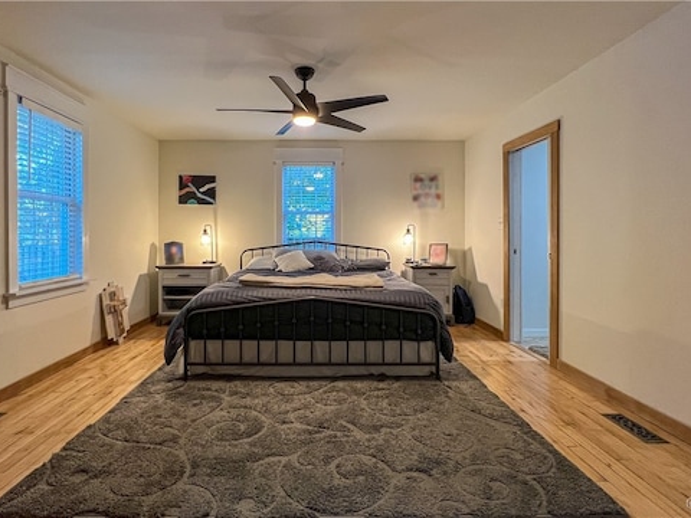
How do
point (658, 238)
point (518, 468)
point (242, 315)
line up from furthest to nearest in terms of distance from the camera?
point (242, 315), point (658, 238), point (518, 468)

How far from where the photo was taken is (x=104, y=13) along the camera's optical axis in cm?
251

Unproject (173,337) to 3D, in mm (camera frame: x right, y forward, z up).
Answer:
(-1314, 3367, -598)

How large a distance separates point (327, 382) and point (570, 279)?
2112mm

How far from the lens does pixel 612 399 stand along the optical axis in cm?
325

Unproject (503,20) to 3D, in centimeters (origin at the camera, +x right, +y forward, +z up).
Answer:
(92, 280, 141)

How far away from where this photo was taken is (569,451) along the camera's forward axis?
248cm

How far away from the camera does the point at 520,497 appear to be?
6.57 feet

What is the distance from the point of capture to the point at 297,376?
11.6ft

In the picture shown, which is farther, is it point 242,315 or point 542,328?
point 542,328

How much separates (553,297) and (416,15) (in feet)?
8.50

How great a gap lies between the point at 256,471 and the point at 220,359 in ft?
4.91

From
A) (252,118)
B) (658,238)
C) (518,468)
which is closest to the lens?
(518,468)

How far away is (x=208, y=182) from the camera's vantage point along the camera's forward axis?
6.00 metres

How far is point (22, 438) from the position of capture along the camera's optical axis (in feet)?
7.78

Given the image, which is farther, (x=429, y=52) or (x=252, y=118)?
(x=252, y=118)

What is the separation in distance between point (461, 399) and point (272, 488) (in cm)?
161

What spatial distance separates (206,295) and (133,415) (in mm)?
1064

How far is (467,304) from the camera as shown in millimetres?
5928

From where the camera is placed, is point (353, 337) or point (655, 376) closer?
point (655, 376)

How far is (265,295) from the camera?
3.53 metres

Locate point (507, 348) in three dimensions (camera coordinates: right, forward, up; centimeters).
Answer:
(159, 472, -89)

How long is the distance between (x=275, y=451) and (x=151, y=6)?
2.50m
